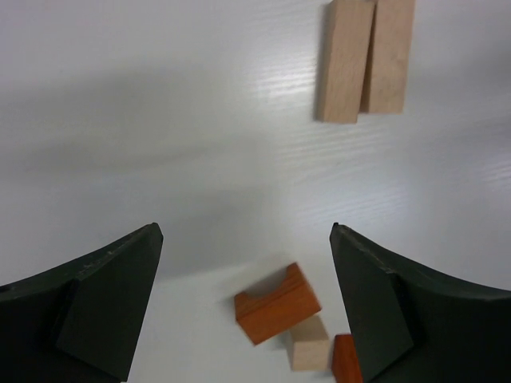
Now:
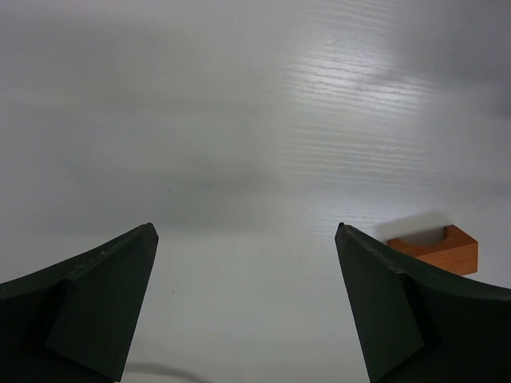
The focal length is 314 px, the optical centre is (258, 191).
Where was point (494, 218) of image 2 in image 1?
hidden
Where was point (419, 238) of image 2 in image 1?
[264, 285]
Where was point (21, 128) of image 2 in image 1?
out of view
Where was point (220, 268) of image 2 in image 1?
hidden
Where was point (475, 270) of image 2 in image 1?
[317, 309]
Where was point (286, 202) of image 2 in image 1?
hidden
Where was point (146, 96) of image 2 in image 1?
out of view
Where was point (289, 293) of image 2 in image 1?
[159, 371]
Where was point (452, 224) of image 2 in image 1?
[291, 262]
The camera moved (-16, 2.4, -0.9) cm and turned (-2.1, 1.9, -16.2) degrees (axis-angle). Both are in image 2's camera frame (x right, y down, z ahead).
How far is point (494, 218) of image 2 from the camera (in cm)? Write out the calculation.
Same point in image 1: hidden, so can't triangulate
Depth ≈ 26.1 cm
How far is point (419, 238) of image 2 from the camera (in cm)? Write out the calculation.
Same point in image 1: (264, 285)
Lens distortion: small
Without the rotation = (264, 285) rotated by (2.1, -1.9, 16.2) degrees = (229, 269)
Shift in x = 229 − 419 = -190 px
Pixels from centre = 229 − 258 = -29 px
Depth = (focal length × move right − pixels from centre × move ahead) ÷ shift = (314 × (-16) − (-29) × (-0.9)) ÷ (-190) = (-5024 − 26.1) ÷ (-190) = -5050.1 ÷ (-190) = 26.6 cm
